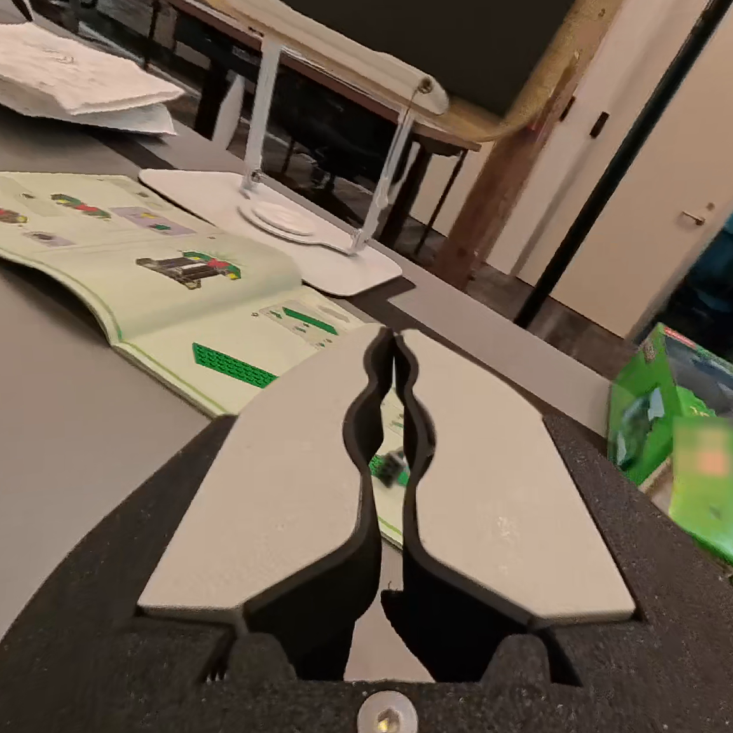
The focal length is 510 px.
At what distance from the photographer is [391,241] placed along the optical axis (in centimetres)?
212.3

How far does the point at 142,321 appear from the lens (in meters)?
0.28

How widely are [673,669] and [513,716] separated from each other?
0.02 meters

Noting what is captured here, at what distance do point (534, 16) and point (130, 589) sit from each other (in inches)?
17.05

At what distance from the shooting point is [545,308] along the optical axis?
346.7 cm

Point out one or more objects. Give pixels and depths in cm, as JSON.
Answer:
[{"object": "white lamp stand", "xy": [311, 236], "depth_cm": 49.7}, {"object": "open instruction booklet", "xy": [152, 275], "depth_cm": 29.9}]

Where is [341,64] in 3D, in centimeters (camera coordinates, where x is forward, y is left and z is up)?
(40.2, 1.7, 23.5)

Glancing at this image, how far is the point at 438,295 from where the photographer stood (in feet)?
1.75

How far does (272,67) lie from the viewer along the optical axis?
0.47 metres

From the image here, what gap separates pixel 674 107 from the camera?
3069 mm

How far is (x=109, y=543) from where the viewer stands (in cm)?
7.3

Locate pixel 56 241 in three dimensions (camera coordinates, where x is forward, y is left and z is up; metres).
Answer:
(0.311, 0.180, 0.073)

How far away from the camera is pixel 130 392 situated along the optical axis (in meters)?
0.24

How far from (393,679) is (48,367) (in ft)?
0.63

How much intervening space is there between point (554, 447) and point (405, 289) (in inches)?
16.90
